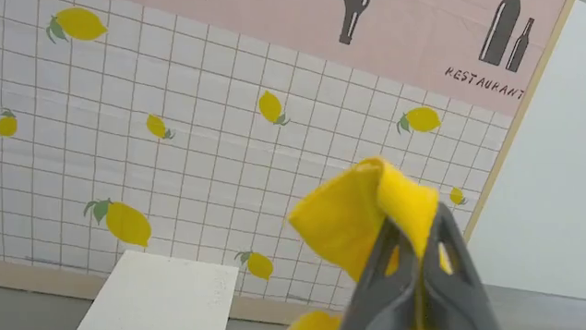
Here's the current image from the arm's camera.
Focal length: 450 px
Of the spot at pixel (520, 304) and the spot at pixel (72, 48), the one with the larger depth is the spot at pixel (520, 304).
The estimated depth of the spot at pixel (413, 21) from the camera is 0.784 metres.
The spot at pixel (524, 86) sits 0.814 metres from the camera.
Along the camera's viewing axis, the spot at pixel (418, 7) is 0.775 metres out.
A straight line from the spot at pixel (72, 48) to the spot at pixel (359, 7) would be 0.476 metres long.
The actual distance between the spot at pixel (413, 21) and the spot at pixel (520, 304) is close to 0.989 metres.
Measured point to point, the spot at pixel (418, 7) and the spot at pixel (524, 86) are 0.262 metres apart.
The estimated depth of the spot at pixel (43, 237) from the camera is 0.995 metres.
